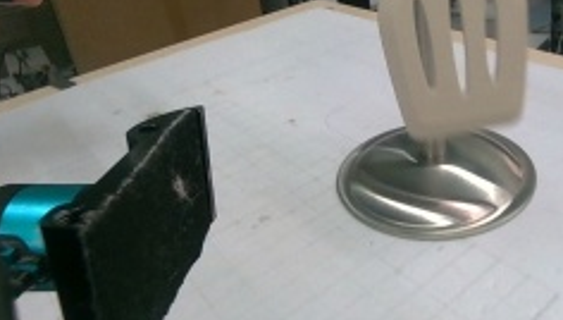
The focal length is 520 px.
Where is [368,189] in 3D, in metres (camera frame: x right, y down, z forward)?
(0.064, 0.022, 0.378)

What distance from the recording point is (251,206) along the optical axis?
39.8 cm

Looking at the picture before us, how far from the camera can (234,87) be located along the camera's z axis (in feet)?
1.964

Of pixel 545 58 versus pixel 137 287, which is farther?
pixel 545 58

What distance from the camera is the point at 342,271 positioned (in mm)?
323

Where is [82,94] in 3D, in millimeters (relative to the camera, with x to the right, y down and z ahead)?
(-235, -81, 663)

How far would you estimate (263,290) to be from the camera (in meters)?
0.324

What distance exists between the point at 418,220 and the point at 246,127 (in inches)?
8.72

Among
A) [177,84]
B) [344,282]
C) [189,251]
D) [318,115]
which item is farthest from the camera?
[177,84]

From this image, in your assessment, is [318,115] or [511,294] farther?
[318,115]

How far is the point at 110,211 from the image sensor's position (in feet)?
0.239

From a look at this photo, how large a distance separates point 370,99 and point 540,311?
28.7 centimetres

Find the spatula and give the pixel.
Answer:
[454,32]

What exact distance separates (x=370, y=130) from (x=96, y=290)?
403 millimetres

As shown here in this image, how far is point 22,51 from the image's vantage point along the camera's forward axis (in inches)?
99.71

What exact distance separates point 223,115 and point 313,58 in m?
0.158

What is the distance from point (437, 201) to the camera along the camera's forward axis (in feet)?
1.139

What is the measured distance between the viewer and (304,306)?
0.306 m
